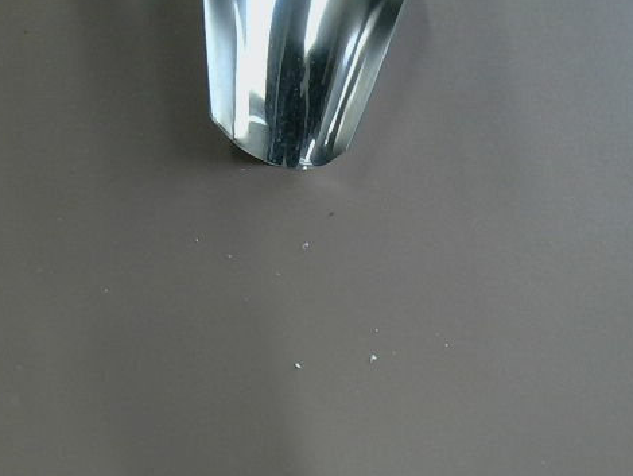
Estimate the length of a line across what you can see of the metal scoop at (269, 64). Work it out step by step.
True size ≈ 8.2 cm
Edges: (208, 64), (380, 64)
Size in pixels = 380 − 208 = 172 px
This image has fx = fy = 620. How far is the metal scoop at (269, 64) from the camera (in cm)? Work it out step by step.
Depth = focal length × true size ÷ size in pixels = 620 × 8.2 ÷ 172 = 29.6 cm
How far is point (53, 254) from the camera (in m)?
0.325
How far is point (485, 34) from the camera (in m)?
0.318
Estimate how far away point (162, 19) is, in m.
0.319
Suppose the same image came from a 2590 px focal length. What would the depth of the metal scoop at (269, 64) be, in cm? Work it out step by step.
Depth = focal length × true size ÷ size in pixels = 2590 × 8.2 ÷ 172 = 123.5 cm
